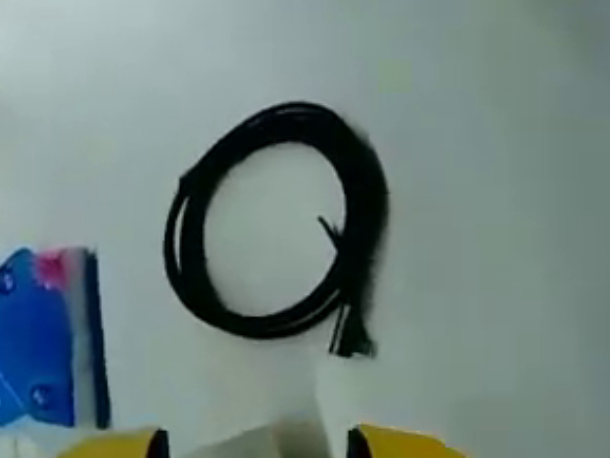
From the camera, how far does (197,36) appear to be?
1.142ft

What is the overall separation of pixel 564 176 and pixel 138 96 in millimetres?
332

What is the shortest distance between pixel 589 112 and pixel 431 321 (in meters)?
0.132

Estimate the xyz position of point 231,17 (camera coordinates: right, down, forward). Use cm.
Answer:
(-5.8, -17.3, 33.5)

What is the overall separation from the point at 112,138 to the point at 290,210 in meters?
0.203

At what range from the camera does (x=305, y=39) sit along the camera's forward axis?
28.9cm

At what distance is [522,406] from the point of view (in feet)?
0.542

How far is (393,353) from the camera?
0.199m

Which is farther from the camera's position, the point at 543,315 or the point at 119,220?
the point at 119,220

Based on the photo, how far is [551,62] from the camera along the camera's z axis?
0.203 m

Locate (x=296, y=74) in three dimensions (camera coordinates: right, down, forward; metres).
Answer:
(-0.005, -0.100, 0.281)

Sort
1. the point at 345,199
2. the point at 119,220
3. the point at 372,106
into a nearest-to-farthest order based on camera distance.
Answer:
the point at 345,199, the point at 372,106, the point at 119,220

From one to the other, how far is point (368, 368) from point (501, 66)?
172 millimetres

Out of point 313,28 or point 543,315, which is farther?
point 313,28

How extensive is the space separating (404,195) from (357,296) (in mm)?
55

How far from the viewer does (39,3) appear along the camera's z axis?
0.657 m

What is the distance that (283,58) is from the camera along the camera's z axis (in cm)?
29.1

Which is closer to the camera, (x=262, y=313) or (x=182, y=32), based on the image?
(x=262, y=313)

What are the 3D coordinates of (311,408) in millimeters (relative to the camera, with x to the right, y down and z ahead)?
(4, 88, 208)

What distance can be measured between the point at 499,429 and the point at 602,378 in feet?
0.166

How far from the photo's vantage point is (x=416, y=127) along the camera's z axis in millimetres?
230

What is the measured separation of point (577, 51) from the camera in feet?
0.646

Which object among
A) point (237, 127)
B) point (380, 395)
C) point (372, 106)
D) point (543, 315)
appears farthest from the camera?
point (237, 127)
